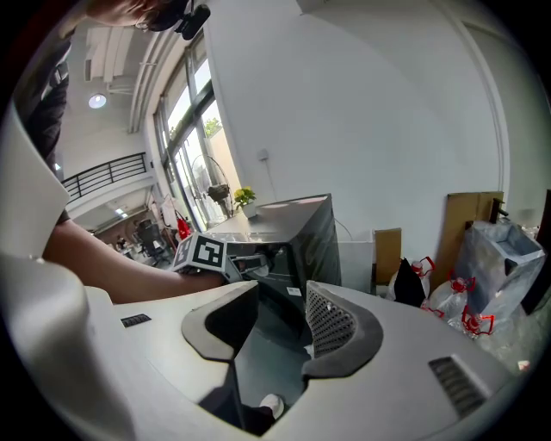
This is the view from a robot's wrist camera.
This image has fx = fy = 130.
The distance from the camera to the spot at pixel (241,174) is 127.9 cm.
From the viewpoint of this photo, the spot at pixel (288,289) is 35.3 cm away.
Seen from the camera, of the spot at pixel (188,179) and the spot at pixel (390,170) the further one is the spot at pixel (188,179).
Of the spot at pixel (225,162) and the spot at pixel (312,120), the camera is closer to the spot at pixel (312,120).
